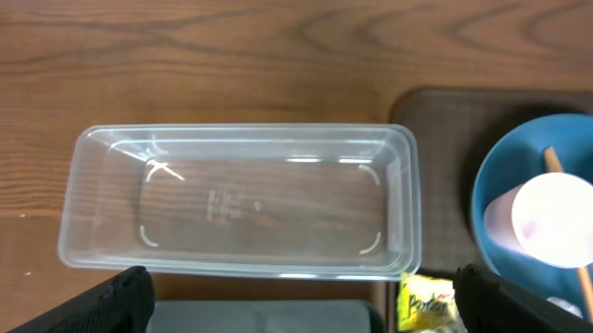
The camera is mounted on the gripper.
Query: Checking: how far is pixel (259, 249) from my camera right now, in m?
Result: 0.366 meters.
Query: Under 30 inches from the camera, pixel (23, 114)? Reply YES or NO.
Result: YES.
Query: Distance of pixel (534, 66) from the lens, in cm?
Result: 37.8 centimeters.
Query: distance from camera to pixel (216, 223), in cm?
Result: 37.8 centimeters.
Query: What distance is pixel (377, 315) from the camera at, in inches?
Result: 13.3 inches.
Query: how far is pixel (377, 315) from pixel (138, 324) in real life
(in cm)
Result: 30.4 centimeters.
